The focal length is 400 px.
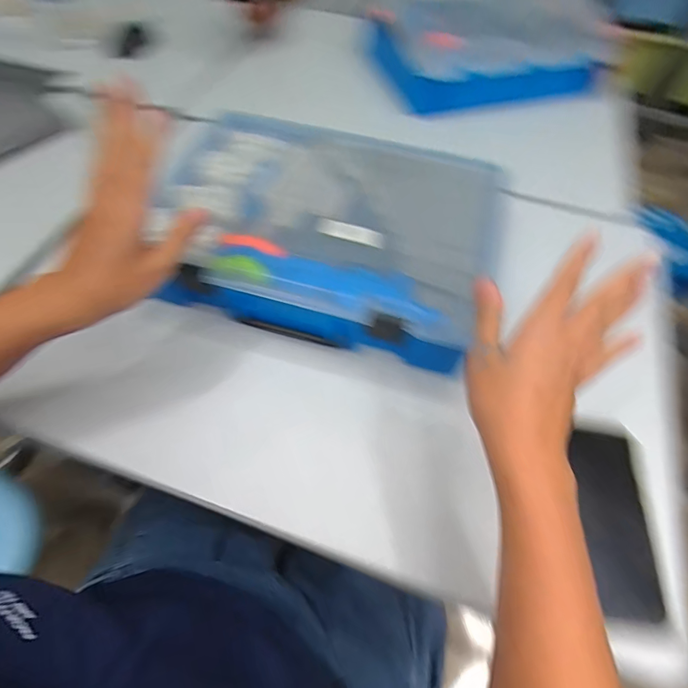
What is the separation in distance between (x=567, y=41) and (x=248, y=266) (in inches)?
26.06

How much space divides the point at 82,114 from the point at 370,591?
757mm

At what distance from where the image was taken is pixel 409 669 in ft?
1.30

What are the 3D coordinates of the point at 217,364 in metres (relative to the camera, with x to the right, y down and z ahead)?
(-0.127, 0.021, 0.406)

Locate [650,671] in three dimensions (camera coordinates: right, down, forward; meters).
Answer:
(0.215, 0.229, 0.283)

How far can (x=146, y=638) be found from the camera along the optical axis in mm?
239

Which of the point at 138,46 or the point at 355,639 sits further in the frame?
the point at 138,46

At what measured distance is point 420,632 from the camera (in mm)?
421

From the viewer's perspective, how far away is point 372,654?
1.314 ft

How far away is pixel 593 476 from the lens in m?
0.36

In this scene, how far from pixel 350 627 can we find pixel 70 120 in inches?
30.36

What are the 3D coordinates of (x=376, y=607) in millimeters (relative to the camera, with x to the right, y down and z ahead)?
(34, 275, 420)

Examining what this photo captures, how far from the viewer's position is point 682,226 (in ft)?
3.85

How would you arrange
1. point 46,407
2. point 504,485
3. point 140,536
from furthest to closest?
point 140,536 → point 46,407 → point 504,485

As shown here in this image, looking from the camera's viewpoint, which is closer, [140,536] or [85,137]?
[140,536]

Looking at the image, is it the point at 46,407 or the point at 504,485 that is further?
the point at 46,407

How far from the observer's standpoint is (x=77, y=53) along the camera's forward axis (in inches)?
26.70

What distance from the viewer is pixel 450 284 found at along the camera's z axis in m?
0.39

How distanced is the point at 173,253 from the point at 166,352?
0.453 ft

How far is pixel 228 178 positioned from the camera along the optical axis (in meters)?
0.45

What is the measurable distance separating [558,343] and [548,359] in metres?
0.01

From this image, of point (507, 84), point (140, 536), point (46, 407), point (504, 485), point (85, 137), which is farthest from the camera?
point (507, 84)

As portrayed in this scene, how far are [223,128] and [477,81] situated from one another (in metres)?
0.38
